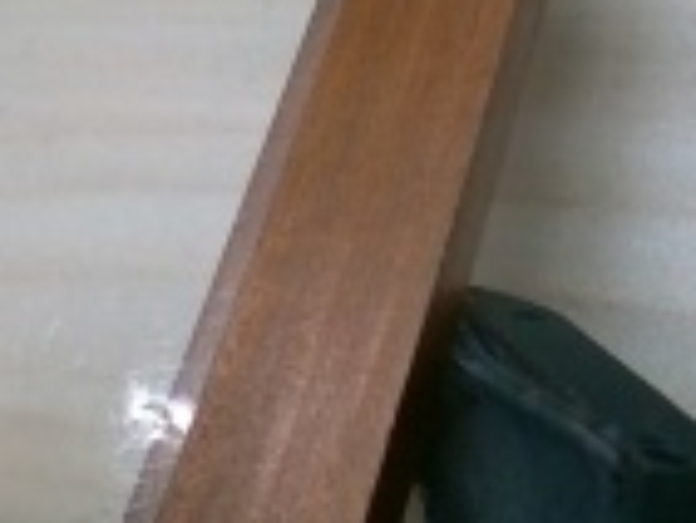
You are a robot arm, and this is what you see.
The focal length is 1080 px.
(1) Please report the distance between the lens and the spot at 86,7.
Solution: As far as I can tell, the spot at 86,7 is 17.4 centimeters from the camera.
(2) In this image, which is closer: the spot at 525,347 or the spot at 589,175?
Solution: Comparing the spot at 525,347 and the spot at 589,175, the smaller distance from the camera belongs to the spot at 525,347.
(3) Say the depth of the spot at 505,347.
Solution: The camera depth at the spot at 505,347 is 8.3 centimeters.
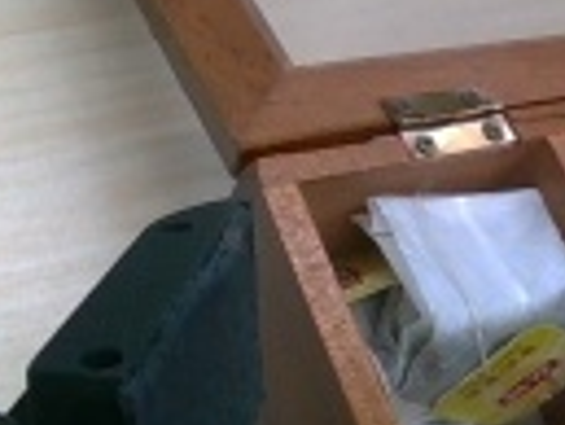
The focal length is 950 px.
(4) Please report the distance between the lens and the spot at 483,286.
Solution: As far as I can tell, the spot at 483,286 is 16.8 centimeters from the camera.
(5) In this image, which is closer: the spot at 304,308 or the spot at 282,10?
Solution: Comparing the spot at 304,308 and the spot at 282,10, the smaller distance from the camera belongs to the spot at 304,308.
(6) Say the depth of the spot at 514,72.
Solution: The camera depth at the spot at 514,72 is 19.8 centimeters.
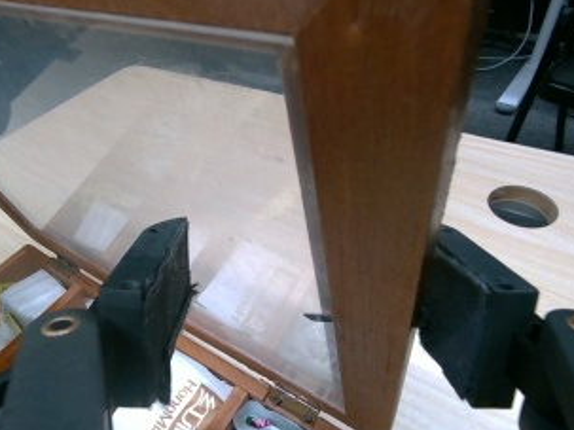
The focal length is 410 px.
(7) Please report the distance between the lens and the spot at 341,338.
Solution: As far as I can tell, the spot at 341,338 is 10.2 centimeters from the camera.
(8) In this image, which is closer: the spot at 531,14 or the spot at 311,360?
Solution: Comparing the spot at 531,14 and the spot at 311,360, the smaller distance from the camera belongs to the spot at 311,360.
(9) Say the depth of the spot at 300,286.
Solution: The camera depth at the spot at 300,286 is 9.4 centimeters.
